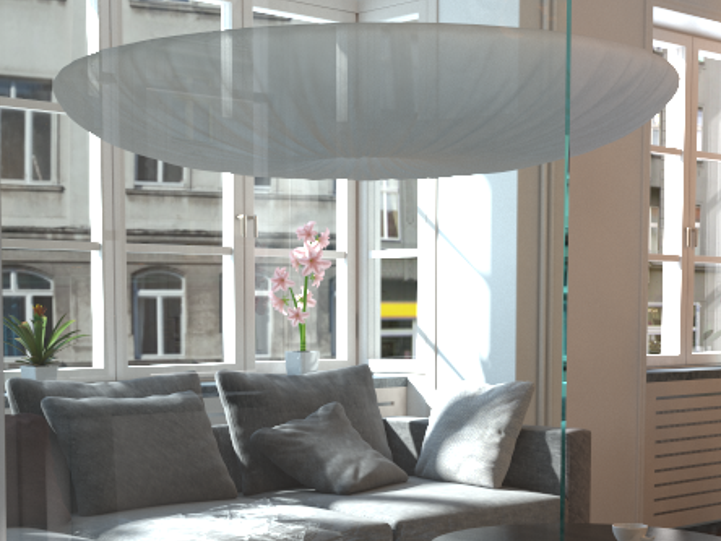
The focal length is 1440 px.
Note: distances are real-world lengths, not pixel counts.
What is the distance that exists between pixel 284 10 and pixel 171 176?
326 millimetres

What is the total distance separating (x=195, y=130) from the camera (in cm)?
213

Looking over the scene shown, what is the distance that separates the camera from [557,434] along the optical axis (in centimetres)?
165

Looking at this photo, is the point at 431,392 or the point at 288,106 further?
the point at 288,106

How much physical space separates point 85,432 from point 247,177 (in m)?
0.57

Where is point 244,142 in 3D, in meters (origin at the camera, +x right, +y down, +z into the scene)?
(-0.16, -0.18, 2.05)

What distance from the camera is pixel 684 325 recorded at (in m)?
7.45

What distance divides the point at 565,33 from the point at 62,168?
1019mm

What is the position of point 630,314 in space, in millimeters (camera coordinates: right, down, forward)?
(1245, 208, 6710)

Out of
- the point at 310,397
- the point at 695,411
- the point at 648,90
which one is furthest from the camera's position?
the point at 695,411

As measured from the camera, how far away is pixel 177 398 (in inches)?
84.7

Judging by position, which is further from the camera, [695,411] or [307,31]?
[695,411]

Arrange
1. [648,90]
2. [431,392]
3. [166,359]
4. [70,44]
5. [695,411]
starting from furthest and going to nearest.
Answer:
[695,411]
[648,90]
[70,44]
[166,359]
[431,392]

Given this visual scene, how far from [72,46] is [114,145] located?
0.66 ft

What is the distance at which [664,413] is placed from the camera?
22.9 feet

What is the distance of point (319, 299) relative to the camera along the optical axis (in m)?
1.94

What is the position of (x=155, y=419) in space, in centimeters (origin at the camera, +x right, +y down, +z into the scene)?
(-32, 23, 219)

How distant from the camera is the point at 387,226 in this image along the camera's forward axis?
1849 mm

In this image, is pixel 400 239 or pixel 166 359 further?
pixel 166 359

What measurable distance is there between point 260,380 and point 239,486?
0.16 metres

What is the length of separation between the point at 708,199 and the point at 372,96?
176 feet

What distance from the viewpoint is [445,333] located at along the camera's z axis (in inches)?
69.9

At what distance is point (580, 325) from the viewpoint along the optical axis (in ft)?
21.1
